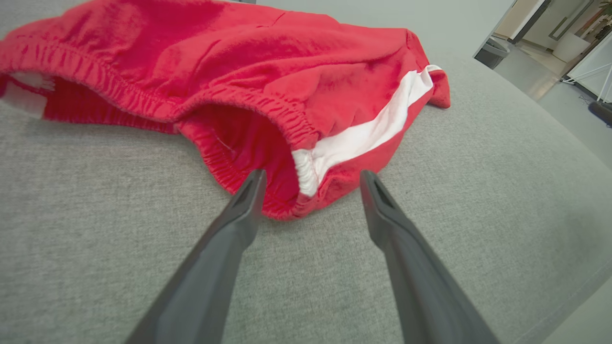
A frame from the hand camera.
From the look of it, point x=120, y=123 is 13.4 cm from the camera.
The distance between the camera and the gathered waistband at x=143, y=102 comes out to 12.7 cm.
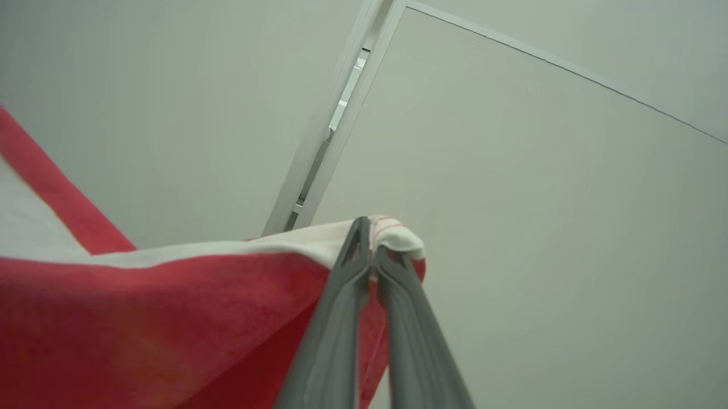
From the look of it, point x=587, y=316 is 57.0 cm from the camera.
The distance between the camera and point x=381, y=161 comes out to 60.7 cm.
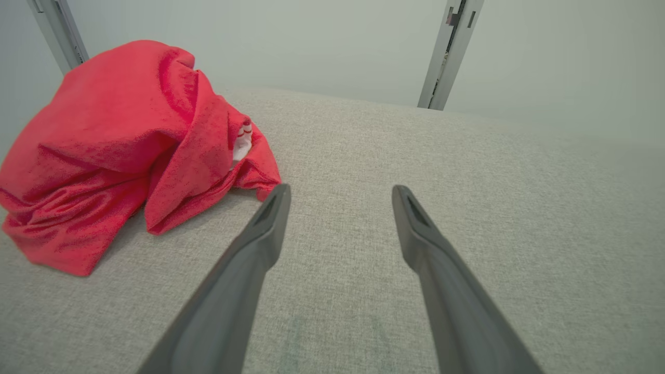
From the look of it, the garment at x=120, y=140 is 14.9 cm from the camera.
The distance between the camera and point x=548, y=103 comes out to 67.9 cm.
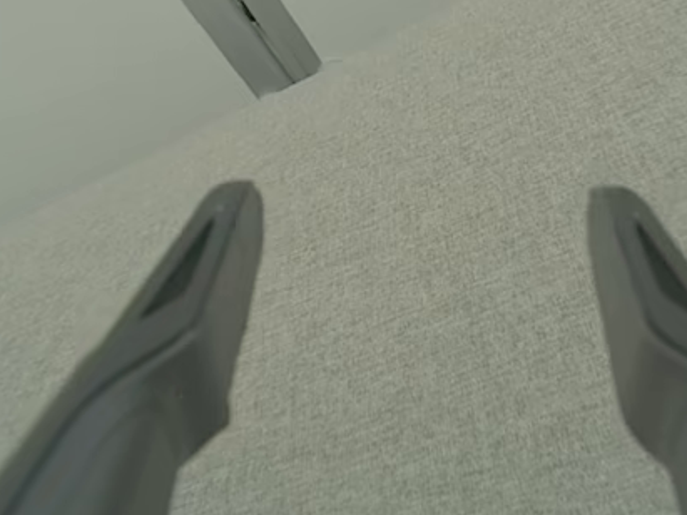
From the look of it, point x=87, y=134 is 82.9 cm from the camera.
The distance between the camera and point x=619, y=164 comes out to 26.9 cm.
